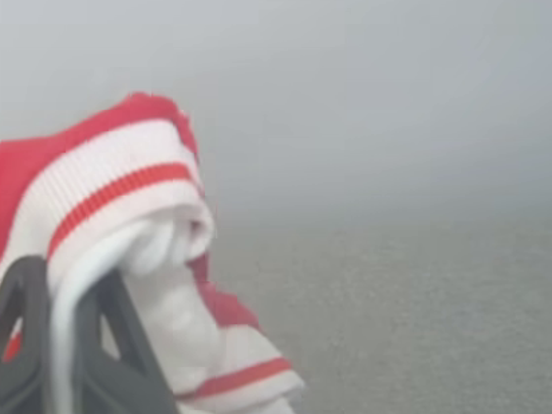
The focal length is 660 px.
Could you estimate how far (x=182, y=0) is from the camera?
49.3 centimetres

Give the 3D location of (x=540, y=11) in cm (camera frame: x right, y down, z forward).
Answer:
(17.8, -13.6, 52.6)

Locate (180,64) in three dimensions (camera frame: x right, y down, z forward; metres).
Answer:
(-0.075, -0.113, 0.523)

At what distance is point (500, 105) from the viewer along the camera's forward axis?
569 mm

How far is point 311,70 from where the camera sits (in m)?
0.54

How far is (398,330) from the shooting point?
1.266ft

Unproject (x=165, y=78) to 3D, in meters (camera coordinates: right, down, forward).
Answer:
(-0.088, -0.104, 0.528)

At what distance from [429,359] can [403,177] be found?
0.26m

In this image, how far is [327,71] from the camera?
538mm

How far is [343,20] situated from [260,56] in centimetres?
6.3

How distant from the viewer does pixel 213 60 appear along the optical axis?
1.722 feet

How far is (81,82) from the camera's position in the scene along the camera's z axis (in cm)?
52.4

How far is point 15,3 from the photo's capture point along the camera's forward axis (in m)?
0.48

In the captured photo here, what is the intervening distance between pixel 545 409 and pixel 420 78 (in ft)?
0.92

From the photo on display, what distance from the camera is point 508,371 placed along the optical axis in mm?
364

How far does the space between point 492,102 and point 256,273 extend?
0.832 ft
